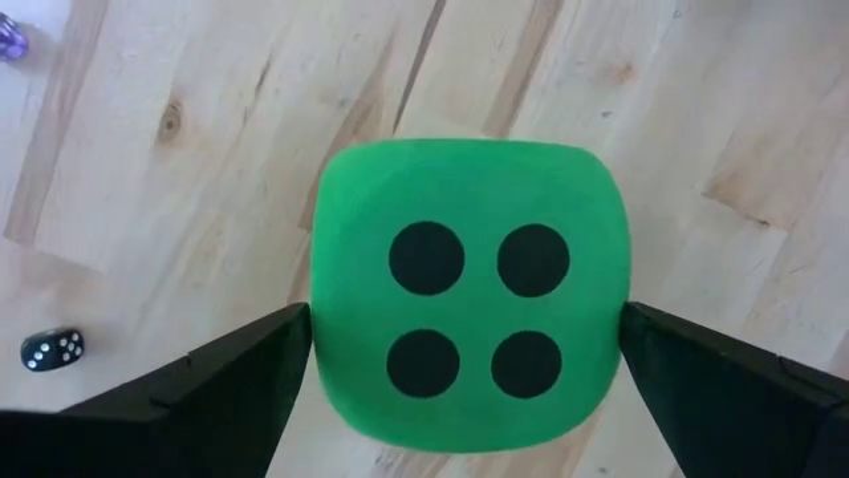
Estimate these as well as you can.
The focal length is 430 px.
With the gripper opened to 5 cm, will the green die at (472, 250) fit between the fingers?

nope

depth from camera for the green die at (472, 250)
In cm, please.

approximately 9.6 cm

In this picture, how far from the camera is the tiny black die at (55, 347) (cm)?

approximately 16.7 cm

